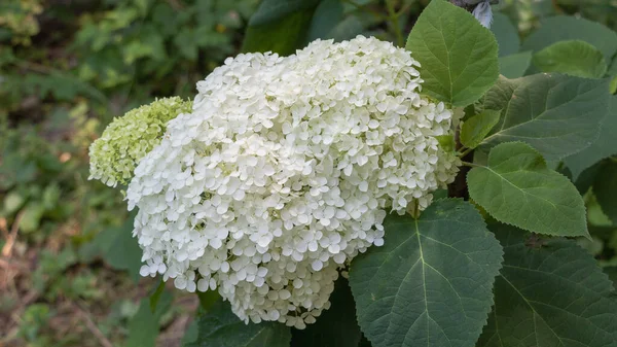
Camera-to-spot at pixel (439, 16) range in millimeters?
Maybe 635 millimeters.

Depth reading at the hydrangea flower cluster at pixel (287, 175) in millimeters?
About 593 millimeters from the camera.

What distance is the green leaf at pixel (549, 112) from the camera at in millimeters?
Looks like 660 millimeters.

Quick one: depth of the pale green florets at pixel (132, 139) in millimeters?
Roughly 665 millimeters.

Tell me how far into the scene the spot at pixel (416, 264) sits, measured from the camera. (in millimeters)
617 millimeters.

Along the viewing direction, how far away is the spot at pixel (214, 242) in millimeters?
Somewhere near 584 millimeters.

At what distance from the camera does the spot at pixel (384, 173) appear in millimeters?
It's 610 millimeters away.

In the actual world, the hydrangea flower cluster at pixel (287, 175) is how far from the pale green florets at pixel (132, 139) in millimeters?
Looks like 141 millimeters.

